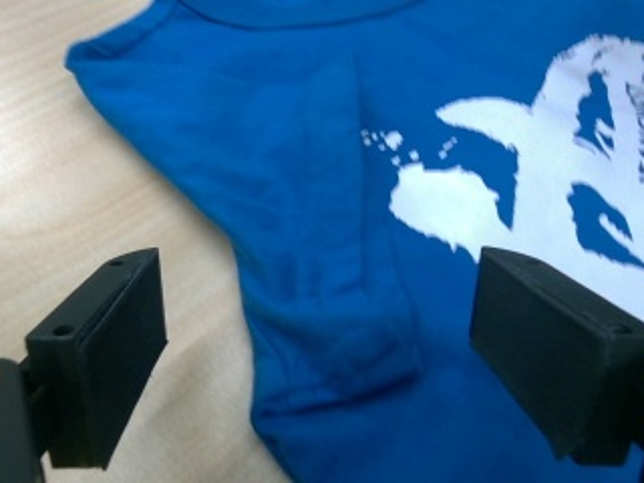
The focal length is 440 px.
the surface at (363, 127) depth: 163 mm
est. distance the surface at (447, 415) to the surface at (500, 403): 18 mm
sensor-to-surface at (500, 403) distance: 96 mm
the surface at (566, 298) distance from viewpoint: 75 mm
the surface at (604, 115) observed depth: 178 mm
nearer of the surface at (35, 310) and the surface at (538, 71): the surface at (35, 310)
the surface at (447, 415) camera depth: 110 mm
